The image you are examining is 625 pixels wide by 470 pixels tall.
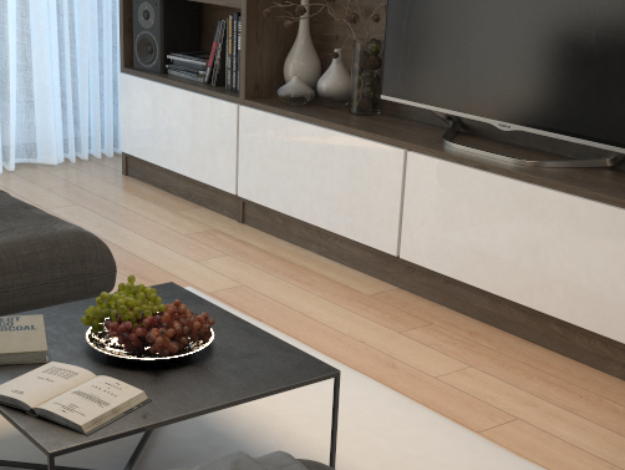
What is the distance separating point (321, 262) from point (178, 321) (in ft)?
6.01

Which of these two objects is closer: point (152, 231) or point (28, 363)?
point (28, 363)

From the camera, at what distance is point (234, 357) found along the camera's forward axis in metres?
2.46

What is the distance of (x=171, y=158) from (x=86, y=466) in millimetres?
2619

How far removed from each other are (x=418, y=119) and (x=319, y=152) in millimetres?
396

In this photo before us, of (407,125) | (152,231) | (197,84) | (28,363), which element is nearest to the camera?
(28,363)

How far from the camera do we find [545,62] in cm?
358

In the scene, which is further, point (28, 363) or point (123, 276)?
point (123, 276)

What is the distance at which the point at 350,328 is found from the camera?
3602mm

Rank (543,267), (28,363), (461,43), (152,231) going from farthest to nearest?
(152,231) → (461,43) → (543,267) → (28,363)

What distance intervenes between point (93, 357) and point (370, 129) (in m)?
1.90

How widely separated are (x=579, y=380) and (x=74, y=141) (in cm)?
320

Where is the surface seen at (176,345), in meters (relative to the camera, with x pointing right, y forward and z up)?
(-0.30, 2.40, -0.24)

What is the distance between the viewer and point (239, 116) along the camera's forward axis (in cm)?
459

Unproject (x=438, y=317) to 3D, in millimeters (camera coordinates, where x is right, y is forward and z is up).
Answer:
(423, 3737, -278)

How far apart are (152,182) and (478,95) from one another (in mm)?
1988

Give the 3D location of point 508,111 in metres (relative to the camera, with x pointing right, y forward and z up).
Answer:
(0.64, 3.72, 0.40)

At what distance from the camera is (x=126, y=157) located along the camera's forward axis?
5445 millimetres

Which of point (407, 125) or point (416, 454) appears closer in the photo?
point (416, 454)

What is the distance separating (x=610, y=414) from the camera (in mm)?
3064

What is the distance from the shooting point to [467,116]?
3.86 metres

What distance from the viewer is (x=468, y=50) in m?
3.82

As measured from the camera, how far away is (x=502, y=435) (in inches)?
114
